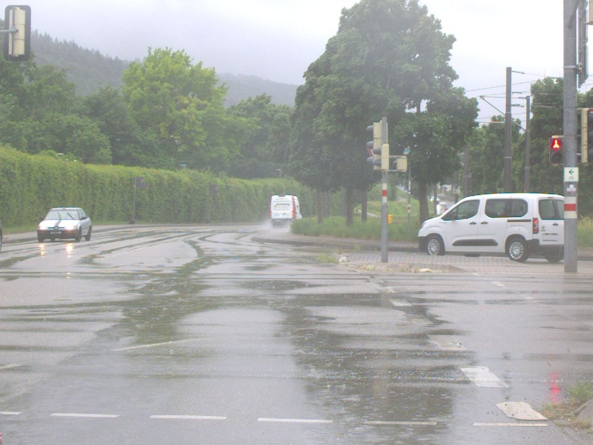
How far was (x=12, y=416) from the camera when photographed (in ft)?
33.7

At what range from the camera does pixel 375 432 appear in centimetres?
960

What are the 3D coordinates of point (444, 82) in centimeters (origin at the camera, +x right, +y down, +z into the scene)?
(516, -485, 5267)

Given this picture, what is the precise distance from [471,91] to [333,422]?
1807 inches

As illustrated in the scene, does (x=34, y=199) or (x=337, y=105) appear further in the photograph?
(x=34, y=199)

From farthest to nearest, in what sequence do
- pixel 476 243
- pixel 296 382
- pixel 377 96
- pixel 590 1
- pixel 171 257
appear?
pixel 377 96 → pixel 476 243 → pixel 171 257 → pixel 590 1 → pixel 296 382

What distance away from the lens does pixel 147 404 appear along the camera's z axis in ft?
35.9

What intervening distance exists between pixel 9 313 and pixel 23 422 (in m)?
9.12

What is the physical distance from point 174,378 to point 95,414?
6.15 feet

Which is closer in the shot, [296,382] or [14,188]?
[296,382]

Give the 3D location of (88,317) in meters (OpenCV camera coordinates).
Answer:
(-2.59, 1.18, 18.80)

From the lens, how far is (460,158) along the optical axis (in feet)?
174

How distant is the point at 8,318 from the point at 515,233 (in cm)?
2296

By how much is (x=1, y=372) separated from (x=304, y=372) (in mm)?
2588

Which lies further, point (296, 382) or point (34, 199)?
point (34, 199)

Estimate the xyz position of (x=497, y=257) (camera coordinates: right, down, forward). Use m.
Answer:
(4.95, 0.86, 37.33)

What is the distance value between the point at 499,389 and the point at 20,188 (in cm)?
6337

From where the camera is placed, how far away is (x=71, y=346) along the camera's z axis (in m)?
15.0

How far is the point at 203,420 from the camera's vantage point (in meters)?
10.3

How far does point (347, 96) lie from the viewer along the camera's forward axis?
52822 millimetres

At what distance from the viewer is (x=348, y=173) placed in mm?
63861

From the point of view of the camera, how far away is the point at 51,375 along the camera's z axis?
499 inches

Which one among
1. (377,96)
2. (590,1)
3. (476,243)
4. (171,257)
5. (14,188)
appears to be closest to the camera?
(590,1)
